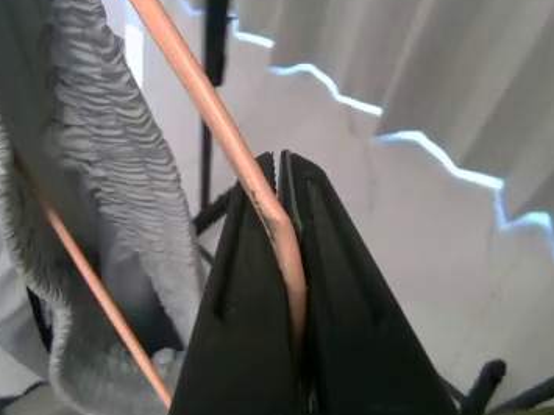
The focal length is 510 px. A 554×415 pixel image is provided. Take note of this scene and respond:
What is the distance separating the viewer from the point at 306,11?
1.472 m

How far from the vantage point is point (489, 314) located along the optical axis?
4.084 ft

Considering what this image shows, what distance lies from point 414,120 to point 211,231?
68.1 cm

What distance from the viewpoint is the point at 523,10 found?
1.107 metres

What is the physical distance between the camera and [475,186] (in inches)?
57.40

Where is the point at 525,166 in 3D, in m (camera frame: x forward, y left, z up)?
(1.326, -0.627, 0.107)

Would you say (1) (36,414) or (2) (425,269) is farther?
(2) (425,269)

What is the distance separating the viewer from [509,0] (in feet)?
3.666

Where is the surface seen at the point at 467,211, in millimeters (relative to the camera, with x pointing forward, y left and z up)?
(1406, -511, -9)

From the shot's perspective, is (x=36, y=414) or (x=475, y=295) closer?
(x=36, y=414)

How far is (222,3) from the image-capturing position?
0.762 m

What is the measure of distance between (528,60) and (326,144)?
0.548 meters

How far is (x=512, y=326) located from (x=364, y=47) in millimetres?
819

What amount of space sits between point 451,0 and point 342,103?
0.474 meters

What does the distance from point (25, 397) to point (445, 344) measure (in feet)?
2.869

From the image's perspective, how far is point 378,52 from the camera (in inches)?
55.99

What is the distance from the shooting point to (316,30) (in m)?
1.513

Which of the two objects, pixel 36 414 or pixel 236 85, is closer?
pixel 36 414

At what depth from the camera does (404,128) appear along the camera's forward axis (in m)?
1.502

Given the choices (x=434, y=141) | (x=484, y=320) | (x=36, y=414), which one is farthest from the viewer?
(x=434, y=141)

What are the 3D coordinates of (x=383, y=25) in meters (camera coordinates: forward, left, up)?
(1.357, -0.284, 0.489)

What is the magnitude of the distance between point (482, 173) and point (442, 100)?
0.237m

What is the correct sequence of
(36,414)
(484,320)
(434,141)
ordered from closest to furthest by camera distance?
(36,414) < (484,320) < (434,141)
